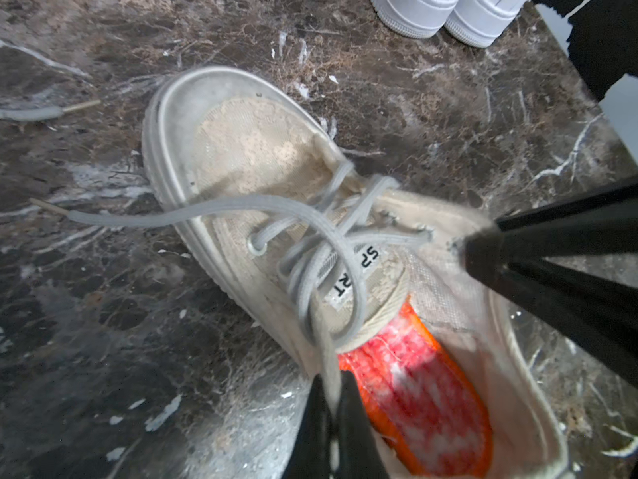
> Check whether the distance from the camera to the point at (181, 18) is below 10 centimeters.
No
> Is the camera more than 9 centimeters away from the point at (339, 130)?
Yes
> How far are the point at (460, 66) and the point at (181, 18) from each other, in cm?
25.9 centimeters
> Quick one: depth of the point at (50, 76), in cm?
15.5 centimeters
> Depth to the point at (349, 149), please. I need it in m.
0.205 meters
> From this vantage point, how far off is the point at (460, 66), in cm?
27.1 centimeters
